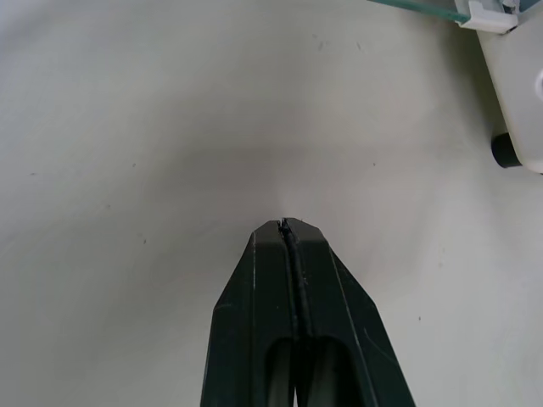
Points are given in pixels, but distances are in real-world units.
point (271, 157) → point (121, 176) length - 46 millimeters
depth of point (271, 157) - 110 millimeters
real distance point (156, 170) to point (145, 159) - 4 millimeters
